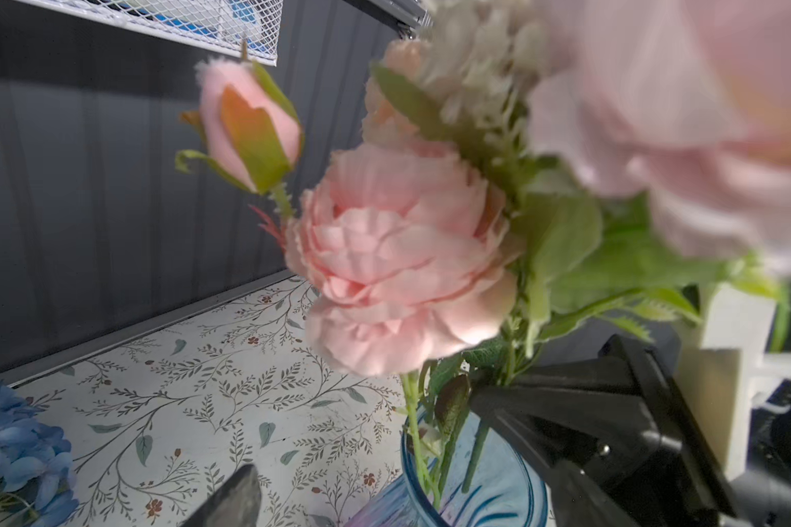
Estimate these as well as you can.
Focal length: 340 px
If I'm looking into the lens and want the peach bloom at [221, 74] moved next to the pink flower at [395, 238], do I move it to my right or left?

left

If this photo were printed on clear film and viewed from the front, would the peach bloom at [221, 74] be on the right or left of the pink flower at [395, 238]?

left

